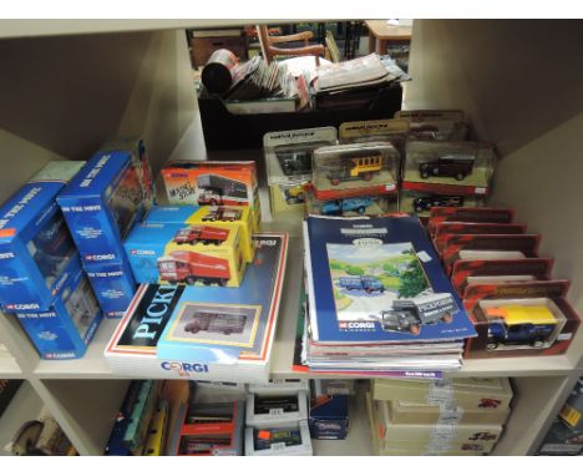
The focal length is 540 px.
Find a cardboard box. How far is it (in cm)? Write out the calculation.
Position in the image: (197, 350)
Edges: (110, 365), (280, 293)
Span in pixels = sqrt((280 - 110)**2 + (365 - 293)**2) = 185 px
Physical span ~ 22.6 cm
Distance from the camera = focal length * physical span / span in pixels = 540 * 22.6 / 185 = 66.0 cm
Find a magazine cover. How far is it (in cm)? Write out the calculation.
Position in the image: (379, 283)
Edges: (307, 248), (473, 330)
Span in pixels = sqrt((473 - 307)**2 + (330 - 248)**2) = 185 px
Physical span ~ 23.7 cm
Distance from the camera = focal length * physical span / span in pixels = 540 * 23.7 / 185 = 69.2 cm
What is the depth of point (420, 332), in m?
0.627
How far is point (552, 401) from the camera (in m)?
0.687
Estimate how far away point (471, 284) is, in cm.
65.4
